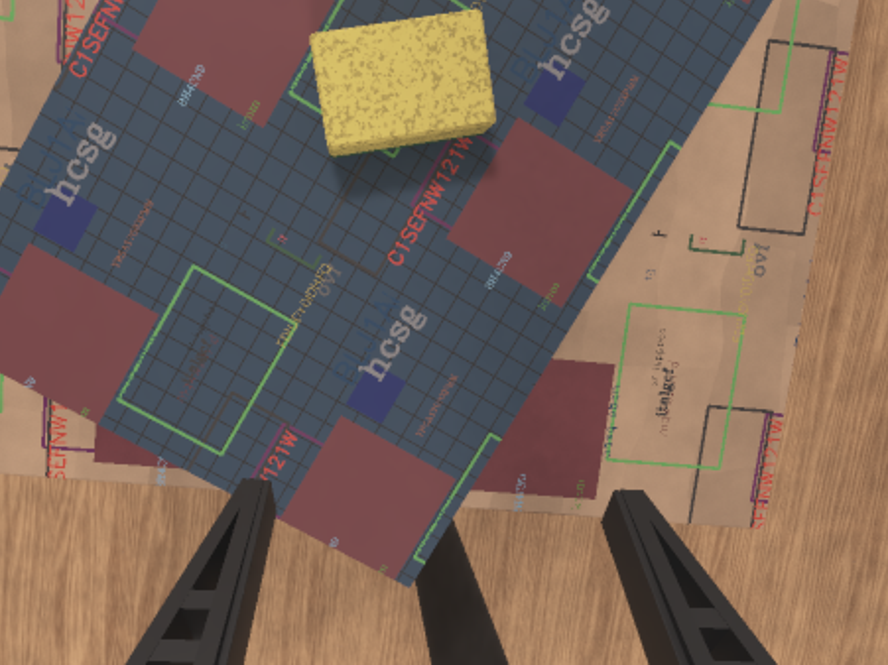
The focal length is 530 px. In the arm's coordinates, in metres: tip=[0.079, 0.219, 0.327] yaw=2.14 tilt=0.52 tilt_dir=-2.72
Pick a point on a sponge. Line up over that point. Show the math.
Sponge: at (404, 83)
Where the gripper would land: (378, 329)
Offset right in the image ≈ 0.013 m
Offset up in the image ≈ 0.156 m
Image right, in the arm's axes = (cos(yaw), sin(yaw)) = (cos(2.14), sin(2.14)) = (-0.539, 0.842)
Image up, in the arm's axes = (-sin(yaw), cos(yaw)) = (-0.842, -0.539)
Move = offset right × image right + offset up × image up = 0.013 × (-0.539, 0.842) + 0.156 × (-0.842, -0.539) = (-0.138, -0.073) m
New position = tip + move = (0.079, 0.219) + (-0.138, -0.073) = (-0.059, 0.146) m
Length of the move = √((-0.138)² + (-0.073)²) = 0.156 m
Lined up before moving (within 0.02 m)? 0.156 ≥ 0.02, so no
